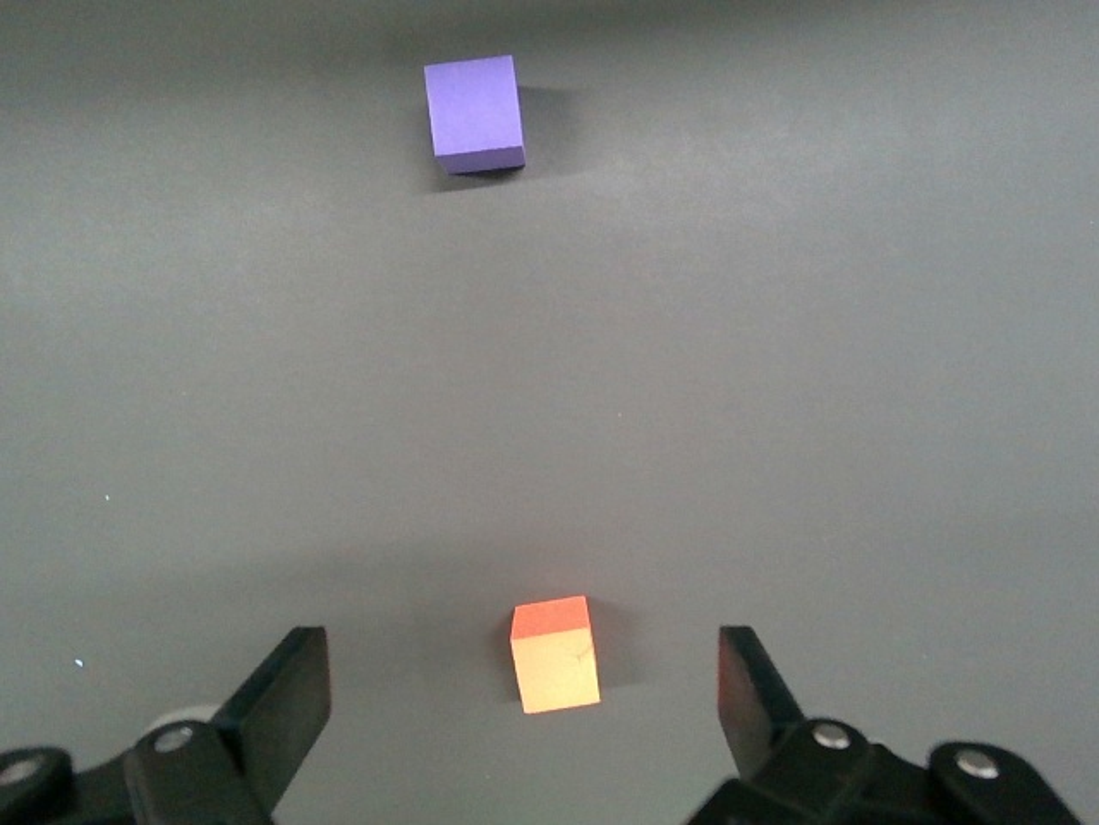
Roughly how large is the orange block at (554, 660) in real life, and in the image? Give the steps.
Physical span ≈ 8.1 cm
Endpoints: (545, 603), (562, 708)
Span in pixels = √((562 − 545)² + (708 − 603)²) = 106 px
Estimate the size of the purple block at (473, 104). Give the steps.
Physical span ≈ 7.5 cm
Endpoints: (468, 60), (481, 171)
Span in pixels = √((481 − 468)² + (171 − 60)²) = 112 px
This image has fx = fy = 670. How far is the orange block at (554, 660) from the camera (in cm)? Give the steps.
Depth = focal length × physical span ÷ span in pixels = 670 × 8.1 ÷ 106 = 51.2 cm
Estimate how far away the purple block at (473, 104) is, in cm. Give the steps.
Depth = focal length × physical span ÷ span in pixels = 670 × 7.5 ÷ 112 = 44.9 cm
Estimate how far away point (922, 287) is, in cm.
52.4
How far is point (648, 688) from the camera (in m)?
0.573
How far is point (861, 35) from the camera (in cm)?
49.8
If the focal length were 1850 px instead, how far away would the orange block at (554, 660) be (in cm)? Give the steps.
Depth = focal length × physical span ÷ span in pixels = 1850 × 8.1 ÷ 106 = 141.4 cm
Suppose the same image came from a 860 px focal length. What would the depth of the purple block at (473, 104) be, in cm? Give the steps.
Depth = focal length × physical span ÷ span in pixels = 860 × 7.5 ÷ 112 = 57.6 cm
